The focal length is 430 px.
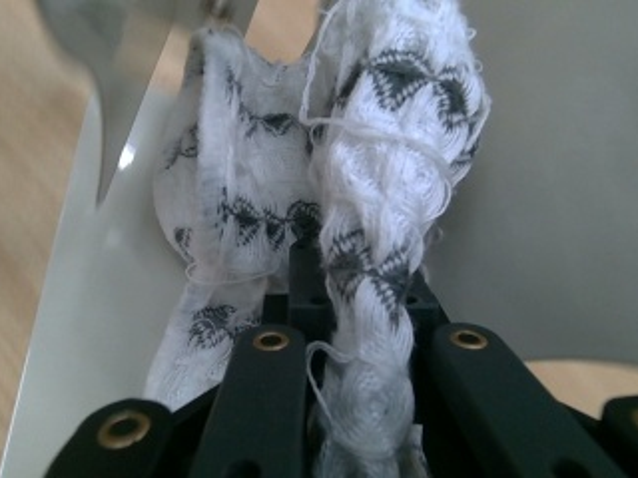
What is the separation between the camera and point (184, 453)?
0.059 meters

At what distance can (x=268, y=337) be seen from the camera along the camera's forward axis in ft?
0.237

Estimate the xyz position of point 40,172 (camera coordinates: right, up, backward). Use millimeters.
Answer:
(-81, 19, -123)

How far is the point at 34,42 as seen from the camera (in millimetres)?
141

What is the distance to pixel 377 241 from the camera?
0.075m

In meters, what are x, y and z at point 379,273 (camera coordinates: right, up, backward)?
(0.010, -0.006, -0.074)

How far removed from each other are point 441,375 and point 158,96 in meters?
0.137

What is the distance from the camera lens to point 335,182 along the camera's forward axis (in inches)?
3.11

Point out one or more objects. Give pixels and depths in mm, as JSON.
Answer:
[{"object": "patterned white cloth", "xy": [365, 170], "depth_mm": 78}]

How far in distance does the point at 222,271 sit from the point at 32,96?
0.091 m

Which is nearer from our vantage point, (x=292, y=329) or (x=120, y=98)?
(x=292, y=329)

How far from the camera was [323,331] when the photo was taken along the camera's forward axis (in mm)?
79

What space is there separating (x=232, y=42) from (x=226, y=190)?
0.040 m

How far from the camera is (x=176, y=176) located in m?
0.109

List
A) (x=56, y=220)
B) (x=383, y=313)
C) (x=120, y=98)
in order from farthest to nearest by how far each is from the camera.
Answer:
1. (x=120, y=98)
2. (x=56, y=220)
3. (x=383, y=313)

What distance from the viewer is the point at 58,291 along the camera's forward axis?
112 mm
